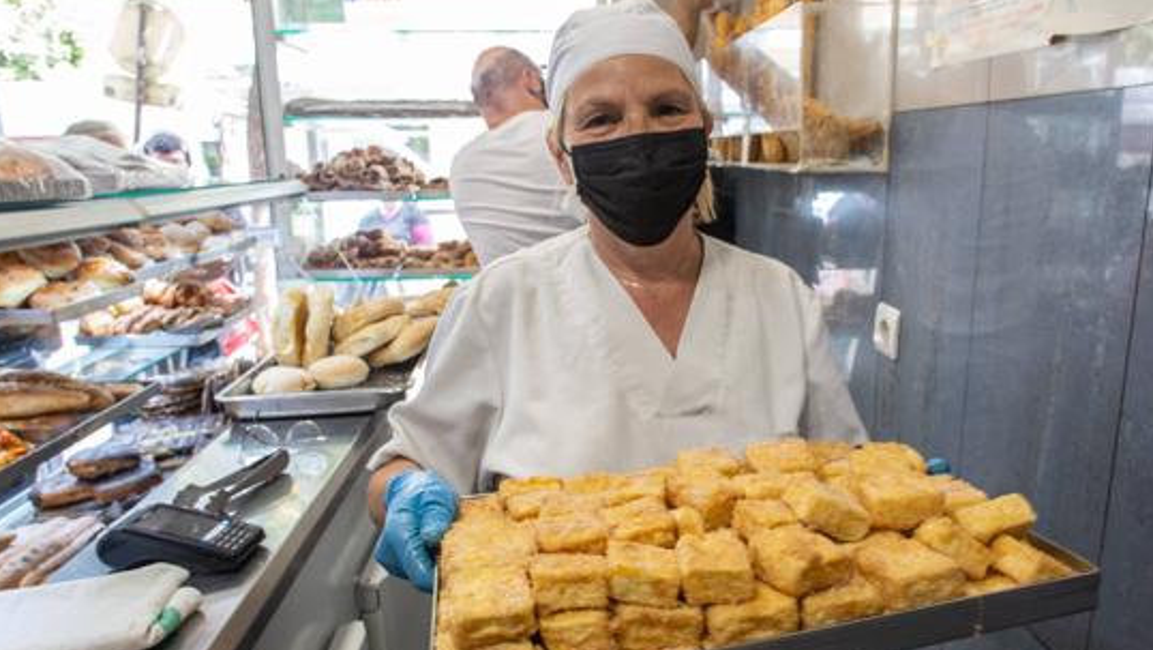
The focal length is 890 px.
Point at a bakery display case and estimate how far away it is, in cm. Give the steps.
Pixel: (804, 78)
Endpoints: (712, 140), (894, 18)
Size in the image = √((894 - 712)² + (140 - 18)²) = 219 px
True size ≈ 33.7 cm
Distance from the camera = focal length × true size / size in the image = 890 × 33.7 / 219 = 137.0 cm
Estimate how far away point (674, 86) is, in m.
1.01
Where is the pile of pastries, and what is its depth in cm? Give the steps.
Pixel: (710, 558)
Endpoints: (440, 597), (1031, 511)
Size in the image = √((1031 - 440)² + (597 - 511)²) = 597 px
True size ≈ 49.7 cm
Distance from the camera = focal length × true size / size in the image = 890 × 49.7 / 597 = 74.1 cm
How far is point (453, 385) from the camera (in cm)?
102.9
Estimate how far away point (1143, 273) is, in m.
0.81
